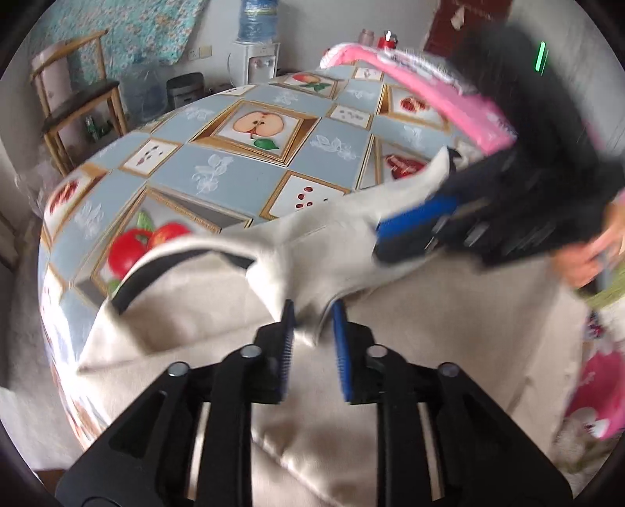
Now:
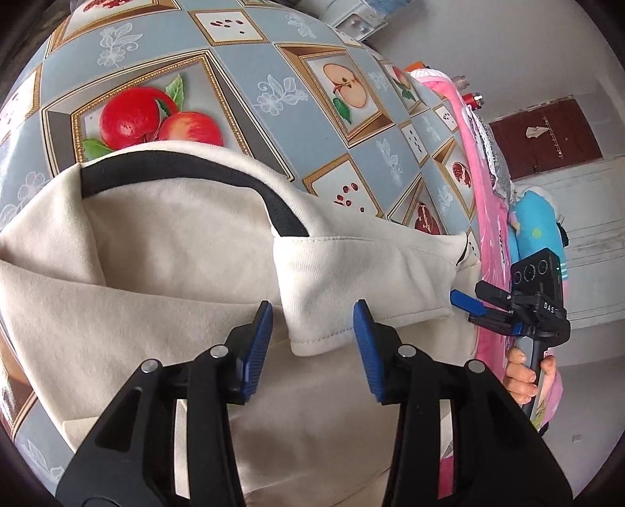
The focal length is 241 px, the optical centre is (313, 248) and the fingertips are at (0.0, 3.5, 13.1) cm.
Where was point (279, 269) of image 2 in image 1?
[258, 292]
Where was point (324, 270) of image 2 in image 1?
[285, 277]
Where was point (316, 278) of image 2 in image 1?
[284, 286]
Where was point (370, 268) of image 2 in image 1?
[330, 252]
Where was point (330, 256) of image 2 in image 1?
[283, 265]
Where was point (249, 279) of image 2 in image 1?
[252, 304]
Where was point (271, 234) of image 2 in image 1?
[241, 271]
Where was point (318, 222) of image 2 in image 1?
[257, 248]
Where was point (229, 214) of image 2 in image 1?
[212, 273]
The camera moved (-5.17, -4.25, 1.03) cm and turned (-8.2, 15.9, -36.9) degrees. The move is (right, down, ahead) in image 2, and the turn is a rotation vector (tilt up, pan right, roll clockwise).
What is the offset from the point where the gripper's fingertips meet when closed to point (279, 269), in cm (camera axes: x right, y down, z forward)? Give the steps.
Match in image 1: (258, 292)
Lens distortion: small
Corrected for the turn = (258, 292) rotated by (8.2, -15.9, 36.9) degrees = (179, 193)
Disparity in x = 179 - 279 = -100 px
Pixels from centre = 179 - 313 = -134 px
Depth = (focal length * move right - pixels from centre * move ahead) / disparity = (241 * (-5.17) - (-134) * 1.03) / (-100) = (-1245.97 - (-138.02)) / (-100) = -1107.95 / (-100) = 11.1 cm
Right of the camera = (x - centre x) * depth / focal length = (279 - 313) * 11.1 / 241 = -1.6 cm
Down from the camera = (y - centre y) * depth / focal length = (269 - 248) * 11.1 / 241 = 1.0 cm
From the fingertips = (right, down, depth) - fingertips = (-1.6, 1.0, 11.1) - (0.0, 3.5, 13.1) = (-1.6, -2.5, -2.0) cm
Is that point where the fingertips would close? no
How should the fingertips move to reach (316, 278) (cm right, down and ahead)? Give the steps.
Match in image 1: (284, 286)
Lens distortion: small
Corrected for the turn = (284, 286) rotated by (8.2, -15.9, 36.9) degrees = (209, 206)
Disparity in x = 209 - 316 = -107 px
Pixels from centre = 209 - 313 = -104 px
Depth = (focal length * move right - pixels from centre * move ahead) / disparity = (241 * (-5.17) - (-104) * 1.03) / (-107) = (-1245.97 - (-107.12)) / (-107) = -1138.85 / (-107) = 10.6 cm
Right of the camera = (x - centre x) * depth / focal length = (316 - 313) * 10.6 / 241 = 0.1 cm
Down from the camera = (y - centre y) * depth / focal length = (278 - 248) * 10.6 / 241 = 1.3 cm
From the fingertips = (right, down, depth) - fingertips = (0.1, 1.3, 10.6) - (0.0, 3.5, 13.1) = (0.1, -2.2, -2.5) cm
Is that point where the fingertips would close? no
